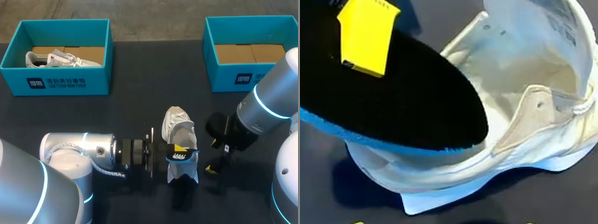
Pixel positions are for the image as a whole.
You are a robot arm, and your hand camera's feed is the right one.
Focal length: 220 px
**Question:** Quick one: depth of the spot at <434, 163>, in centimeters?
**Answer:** 12.8 cm

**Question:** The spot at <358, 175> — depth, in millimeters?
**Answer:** 215 mm

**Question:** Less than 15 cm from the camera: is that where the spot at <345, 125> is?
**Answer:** Yes

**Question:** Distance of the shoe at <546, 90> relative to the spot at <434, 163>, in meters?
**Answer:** 0.077 m

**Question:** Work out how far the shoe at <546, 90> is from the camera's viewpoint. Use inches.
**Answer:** 4.4 in

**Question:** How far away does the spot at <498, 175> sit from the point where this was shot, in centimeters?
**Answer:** 20.1 cm

